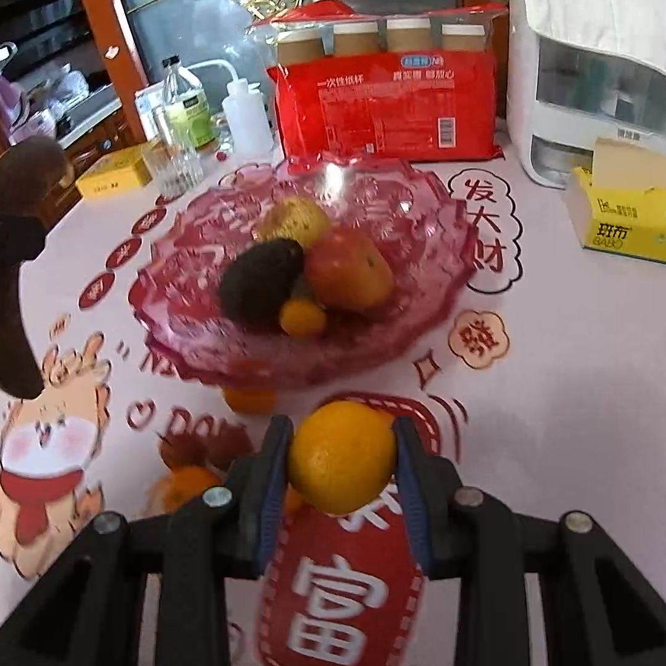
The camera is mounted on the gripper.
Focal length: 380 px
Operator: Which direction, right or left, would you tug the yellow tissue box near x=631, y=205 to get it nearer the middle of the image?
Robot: left
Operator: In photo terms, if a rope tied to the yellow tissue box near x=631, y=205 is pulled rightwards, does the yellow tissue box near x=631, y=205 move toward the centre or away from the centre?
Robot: away from the centre
